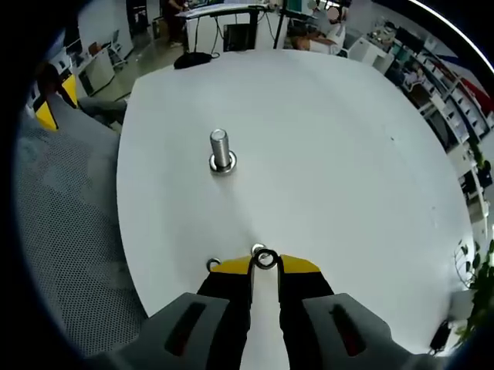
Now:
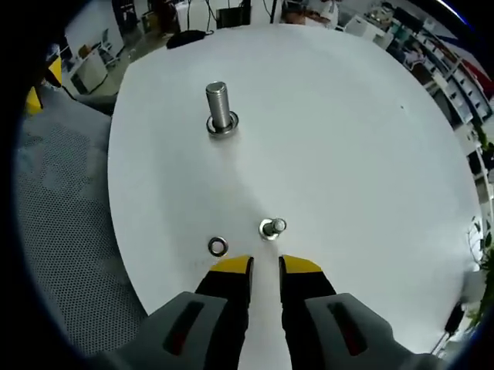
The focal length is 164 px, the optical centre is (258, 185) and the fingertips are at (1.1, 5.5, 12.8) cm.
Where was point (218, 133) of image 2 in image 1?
[219, 171]
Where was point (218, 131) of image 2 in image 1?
[219, 169]
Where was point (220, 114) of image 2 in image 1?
[221, 156]
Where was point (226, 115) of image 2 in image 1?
[226, 156]
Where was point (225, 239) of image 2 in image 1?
[221, 260]
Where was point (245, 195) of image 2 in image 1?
[242, 225]
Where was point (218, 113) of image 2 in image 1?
[220, 155]
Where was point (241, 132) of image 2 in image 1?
[239, 170]
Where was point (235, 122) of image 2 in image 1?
[233, 161]
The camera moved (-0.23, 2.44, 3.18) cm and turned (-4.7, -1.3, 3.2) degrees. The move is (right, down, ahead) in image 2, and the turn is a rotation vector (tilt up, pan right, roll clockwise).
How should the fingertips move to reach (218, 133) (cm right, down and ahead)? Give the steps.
Match in image 1: (219, 171)
Lens distortion: too large to triangulate
Depth: about 17.0 cm
Right of the camera: about -4.3 cm
Down from the camera: about -5.7 cm
Offset = (right, down, depth) - fingertips = (-4.3, -5.7, 17.0) - (1.1, 5.5, 12.8) = (-5.4, -11.2, 4.2) cm
If I closed now, would that point be between the fingertips? no
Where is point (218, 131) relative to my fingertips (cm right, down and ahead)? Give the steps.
Match in image 1: (219, 169)
Lens distortion: too large to triangulate
Depth: about 17.0 cm
Right of the camera: about -4.4 cm
Down from the camera: about -6.0 cm
Offset = (right, down, depth) - fingertips = (-4.4, -6.0, 17.0) - (1.1, 5.5, 12.8) = (-5.5, -11.5, 4.2) cm
If I closed now, would that point be between the fingertips? no
